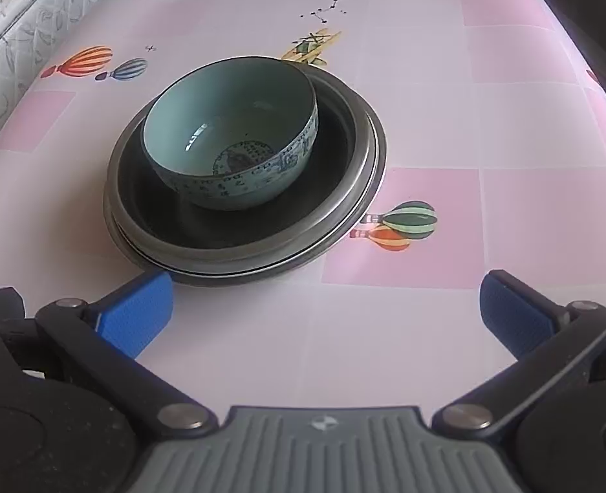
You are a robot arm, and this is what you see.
how far past pixel [404, 431] is pixel [0, 138], depth-wise
[A] 15 inches [B] 25 inches [C] 10 inches [D] 40 inches
[A] 15 inches
i need the depth for pixel [39, 284]
[A] 7 inches [B] 13 inches
[B] 13 inches
Camera-to-pixel [361, 182] range?
[A] 24 inches [B] 11 inches [C] 16 inches [D] 7 inches
[B] 11 inches
Which one is deeper in the image, pixel [110, 433] or pixel [357, 165]?
[A] pixel [357, 165] [B] pixel [110, 433]
[A] pixel [357, 165]
